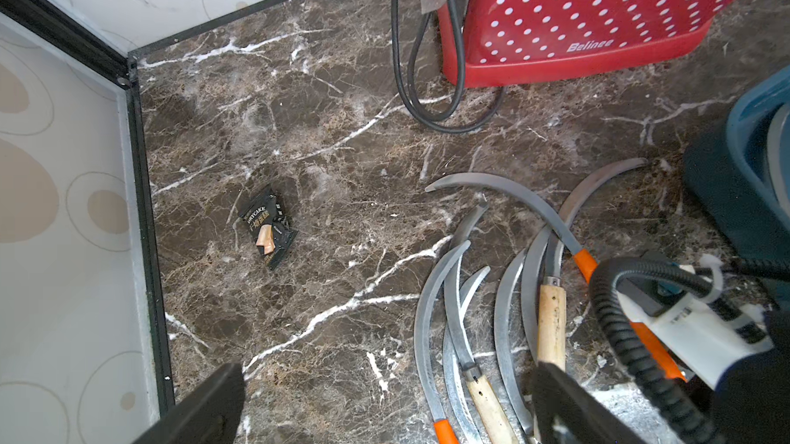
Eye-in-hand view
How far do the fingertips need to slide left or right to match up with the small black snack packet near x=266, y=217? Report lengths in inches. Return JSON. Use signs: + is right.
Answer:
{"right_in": -5.4}
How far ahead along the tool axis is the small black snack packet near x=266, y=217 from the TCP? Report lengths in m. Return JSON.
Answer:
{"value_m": 0.229}
